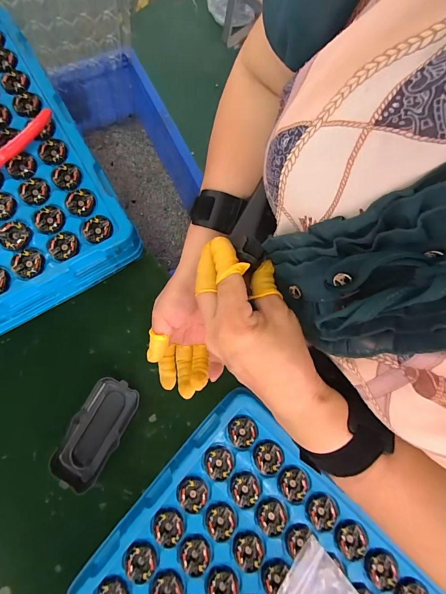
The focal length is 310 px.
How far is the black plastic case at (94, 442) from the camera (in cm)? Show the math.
Edges: (127, 383), (63, 483)
Actual span ≈ 13.1 cm
Span in the image = √((127 − 63)² + (483 − 383)²) = 119 px
Depth = focal length × actual span ÷ span in the image = 310 × 13.1 ÷ 119 = 34.1 cm
